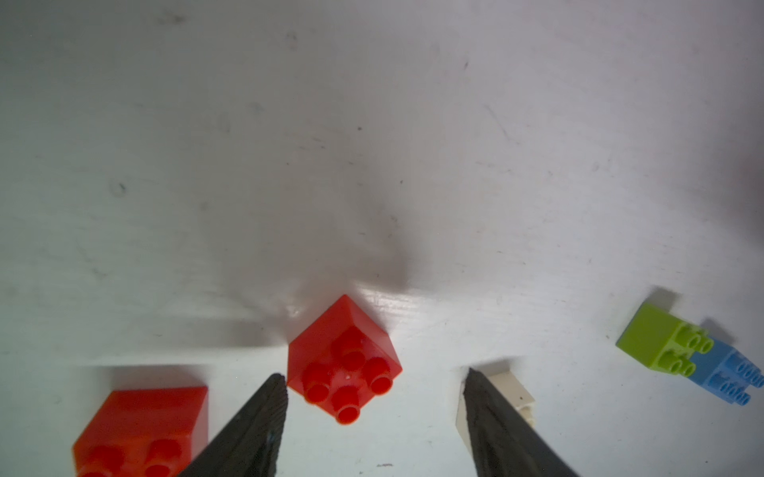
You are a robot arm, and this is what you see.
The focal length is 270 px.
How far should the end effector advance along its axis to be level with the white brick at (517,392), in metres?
Around 0.028 m.
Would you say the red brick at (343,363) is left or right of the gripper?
Left.
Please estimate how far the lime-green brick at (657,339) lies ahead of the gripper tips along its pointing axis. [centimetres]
Around 4.8 cm.
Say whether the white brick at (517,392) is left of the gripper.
No.
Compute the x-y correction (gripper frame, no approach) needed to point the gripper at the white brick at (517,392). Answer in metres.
0.074 m right and 0.046 m down.
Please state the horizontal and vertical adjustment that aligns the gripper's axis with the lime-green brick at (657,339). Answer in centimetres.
16.0 cm right and 3.1 cm down.
